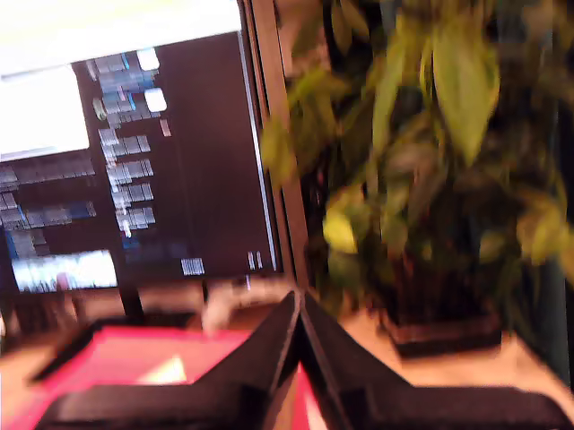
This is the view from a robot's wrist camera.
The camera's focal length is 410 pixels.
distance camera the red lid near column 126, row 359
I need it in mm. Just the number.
365

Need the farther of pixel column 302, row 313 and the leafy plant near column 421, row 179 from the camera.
leafy plant near column 421, row 179

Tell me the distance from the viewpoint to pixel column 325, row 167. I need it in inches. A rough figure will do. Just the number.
22

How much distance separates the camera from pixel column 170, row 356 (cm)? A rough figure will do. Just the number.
36

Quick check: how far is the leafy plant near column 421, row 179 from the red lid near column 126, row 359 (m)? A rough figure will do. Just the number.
0.32

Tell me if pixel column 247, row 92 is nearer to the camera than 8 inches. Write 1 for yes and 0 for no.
0

